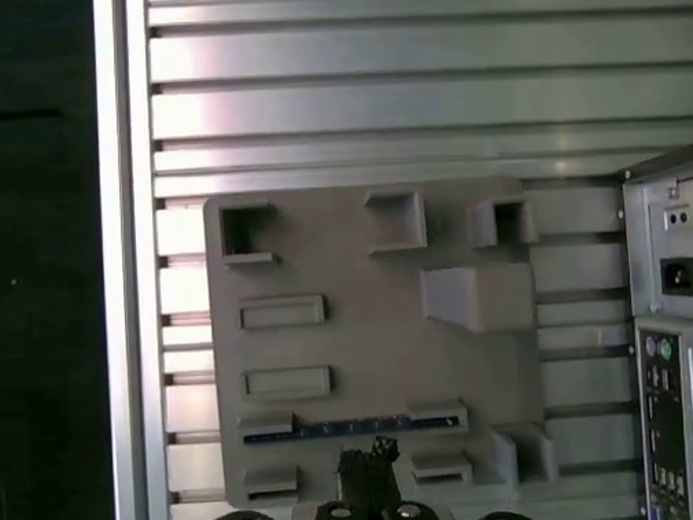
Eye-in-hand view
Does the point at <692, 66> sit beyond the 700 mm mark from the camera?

No.

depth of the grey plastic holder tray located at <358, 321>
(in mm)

That's 362 mm.

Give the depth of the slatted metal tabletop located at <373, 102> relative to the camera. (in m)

Maybe 0.374 m.

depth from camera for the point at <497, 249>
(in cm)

It's 37.1 cm away.

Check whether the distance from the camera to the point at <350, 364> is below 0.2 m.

No.

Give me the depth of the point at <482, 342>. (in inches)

Approximately 14.4 in.

